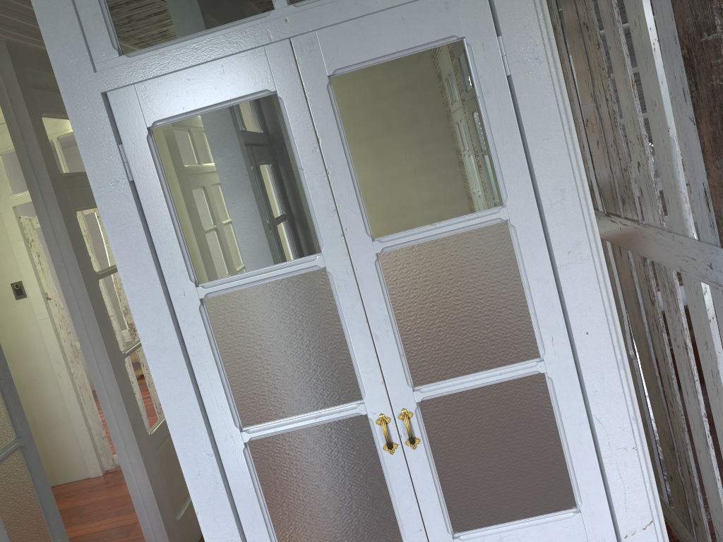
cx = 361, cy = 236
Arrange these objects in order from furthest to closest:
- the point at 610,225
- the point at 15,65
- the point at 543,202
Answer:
1. the point at 15,65
2. the point at 610,225
3. the point at 543,202

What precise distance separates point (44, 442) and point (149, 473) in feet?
7.61

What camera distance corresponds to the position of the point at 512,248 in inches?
65.7

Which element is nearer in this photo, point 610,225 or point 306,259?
point 306,259

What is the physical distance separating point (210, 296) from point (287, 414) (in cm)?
40

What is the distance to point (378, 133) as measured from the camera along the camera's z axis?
5.40 feet

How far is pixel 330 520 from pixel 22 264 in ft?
12.6

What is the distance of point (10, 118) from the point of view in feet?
9.50

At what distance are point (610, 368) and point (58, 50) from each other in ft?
5.52

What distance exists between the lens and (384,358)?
67.4 inches

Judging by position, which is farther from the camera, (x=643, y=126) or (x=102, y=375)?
(x=102, y=375)

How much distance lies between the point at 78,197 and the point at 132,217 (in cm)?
174

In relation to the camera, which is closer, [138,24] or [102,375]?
[138,24]

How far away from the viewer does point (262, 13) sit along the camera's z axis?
5.33 feet

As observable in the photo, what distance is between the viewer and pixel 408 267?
1691 mm

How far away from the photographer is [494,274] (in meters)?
1.68

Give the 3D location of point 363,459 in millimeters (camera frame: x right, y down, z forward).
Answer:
(7, 635, 1774)

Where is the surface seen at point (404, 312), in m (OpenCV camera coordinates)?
(0.12, 0.21, 1.71)

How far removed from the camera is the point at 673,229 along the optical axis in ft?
5.90

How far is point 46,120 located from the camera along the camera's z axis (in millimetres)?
4549

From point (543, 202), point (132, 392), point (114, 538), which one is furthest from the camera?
point (114, 538)

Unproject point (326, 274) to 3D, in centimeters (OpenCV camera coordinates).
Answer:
(-10, 10, 171)

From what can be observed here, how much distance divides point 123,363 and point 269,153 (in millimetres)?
2037
